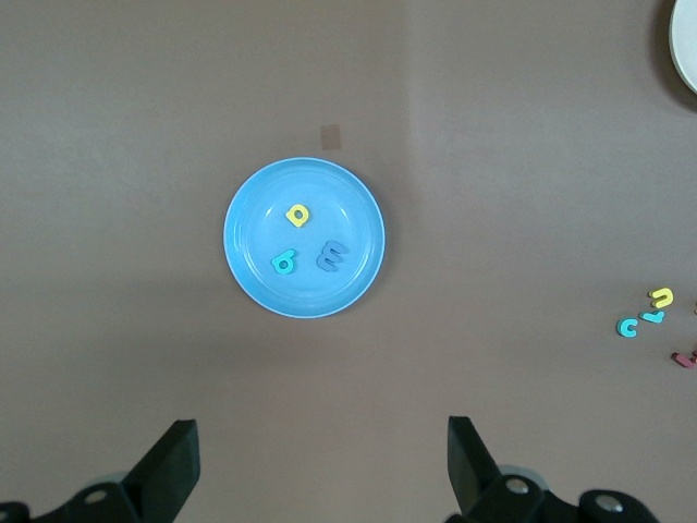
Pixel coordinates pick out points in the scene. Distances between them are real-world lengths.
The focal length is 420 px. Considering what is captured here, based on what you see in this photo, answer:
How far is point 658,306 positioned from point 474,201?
27.9 cm

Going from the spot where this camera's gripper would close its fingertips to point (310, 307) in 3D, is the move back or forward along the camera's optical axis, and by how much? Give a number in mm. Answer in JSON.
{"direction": "forward", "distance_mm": 376}

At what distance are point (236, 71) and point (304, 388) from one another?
0.41m

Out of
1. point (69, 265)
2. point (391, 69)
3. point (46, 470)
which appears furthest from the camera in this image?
point (46, 470)

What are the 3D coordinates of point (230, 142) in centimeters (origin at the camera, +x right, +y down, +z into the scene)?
(-15.2, -15.5, 52.6)

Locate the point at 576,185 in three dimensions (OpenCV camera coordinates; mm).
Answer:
(284, -102, 529)

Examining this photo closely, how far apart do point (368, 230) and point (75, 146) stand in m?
0.39

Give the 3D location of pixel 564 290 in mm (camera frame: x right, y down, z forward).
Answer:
(277, 31, 548)

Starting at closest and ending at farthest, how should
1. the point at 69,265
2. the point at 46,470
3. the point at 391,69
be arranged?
1. the point at 391,69
2. the point at 69,265
3. the point at 46,470

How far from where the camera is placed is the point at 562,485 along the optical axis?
1.919 ft

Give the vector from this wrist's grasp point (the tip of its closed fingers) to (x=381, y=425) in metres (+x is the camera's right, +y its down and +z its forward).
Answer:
(0.051, 0.155, 0.411)

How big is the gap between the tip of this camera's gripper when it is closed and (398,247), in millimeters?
394

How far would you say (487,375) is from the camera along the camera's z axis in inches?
22.21

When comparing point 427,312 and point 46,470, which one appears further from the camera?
point 46,470

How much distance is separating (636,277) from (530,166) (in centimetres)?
20.3

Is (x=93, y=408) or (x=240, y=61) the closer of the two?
(x=240, y=61)

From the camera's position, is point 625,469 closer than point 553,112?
No

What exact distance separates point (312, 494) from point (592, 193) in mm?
552

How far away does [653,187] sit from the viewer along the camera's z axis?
529 mm

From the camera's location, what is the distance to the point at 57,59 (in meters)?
0.52

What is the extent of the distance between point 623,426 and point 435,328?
11.66 inches

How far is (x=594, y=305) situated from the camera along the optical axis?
1.804ft

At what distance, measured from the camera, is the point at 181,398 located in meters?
0.57

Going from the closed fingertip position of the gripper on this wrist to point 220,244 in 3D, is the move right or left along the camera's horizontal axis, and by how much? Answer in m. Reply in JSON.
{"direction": "left", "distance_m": 0.159}

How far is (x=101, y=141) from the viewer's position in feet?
1.73

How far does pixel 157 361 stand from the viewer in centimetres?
56.6

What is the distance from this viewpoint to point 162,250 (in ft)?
1.79
